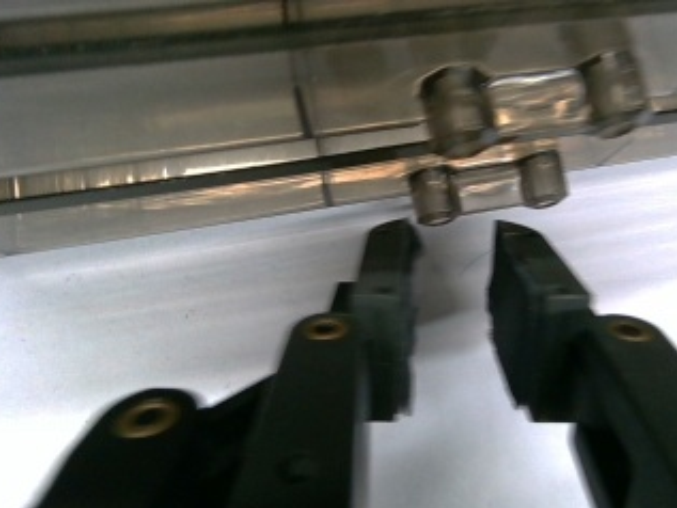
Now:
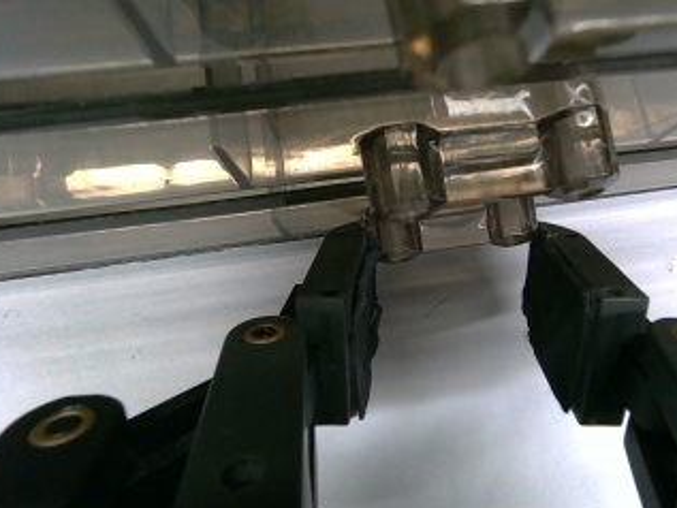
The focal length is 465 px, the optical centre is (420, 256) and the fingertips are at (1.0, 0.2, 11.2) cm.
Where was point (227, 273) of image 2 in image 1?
[272, 242]
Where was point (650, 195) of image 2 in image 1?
[665, 160]
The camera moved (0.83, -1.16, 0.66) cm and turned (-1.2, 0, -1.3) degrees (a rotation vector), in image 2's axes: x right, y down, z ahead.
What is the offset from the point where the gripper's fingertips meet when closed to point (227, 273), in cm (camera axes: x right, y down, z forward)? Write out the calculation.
Match in image 1: (272, 242)
Lens distortion: small
Without the rotation = (272, 242) rotated by (1.2, 0, 1.3) degrees = (272, 229)
Disparity in x = 272 - 227 = 45 px
Pixels from centre = 272 - 420 = -148 px
Depth = (focal length · move right - pixels from centre · move ahead) / disparity = (465 · 0.83 - (-148) · 0.66) / 45 = (385.95 - (-97.68)) / 45 = 483.63 / 45 = 10.7 cm
Right of the camera = (x - centre x) · depth / focal length = (227 - 420) · 10.7 / 465 = -4.4 cm
Down from the camera = (y - centre y) · depth / focal length = (273 - 256) · 10.7 / 465 = 0.4 cm
Offset = (right, down, depth) - fingertips = (-4.4, 0.4, 10.7) - (1.0, 0.2, 11.2) = (-5.4, 0.2, -0.5) cm
If I closed now, would that point be between the fingertips? no
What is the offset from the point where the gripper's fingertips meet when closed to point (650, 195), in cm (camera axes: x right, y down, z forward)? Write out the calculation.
Match in image 1: (665, 160)
Lens distortion: small
Without the rotation = (665, 160) rotated by (1.2, 0, 1.3) degrees = (668, 155)
Disparity in y = 155 - 195 = -40 px
Pixels from centre = 155 - 256 = -101 px
Depth = (focal length · move down - pixels from centre · move ahead) / disparity = (465 · (-1.16) - (-101) · 0.66) / (-40) = (-539.4 - (-66.66)) / (-40) = -472.74 / (-40) = 11.8 cm
Right of the camera = (x - centre x) · depth / focal length = (650 - 420) · 11.8 / 465 = 5.8 cm
Down from the camera = (y - centre y) · depth / focal length = (195 - 256) · 11.8 / 465 = -1.5 cm
Offset = (right, down, depth) - fingertips = (5.8, -1.5, 11.8) - (1.0, 0.2, 11.2) = (4.8, -1.7, 0.6) cm
If I closed now, would that point be between the fingertips? maybe
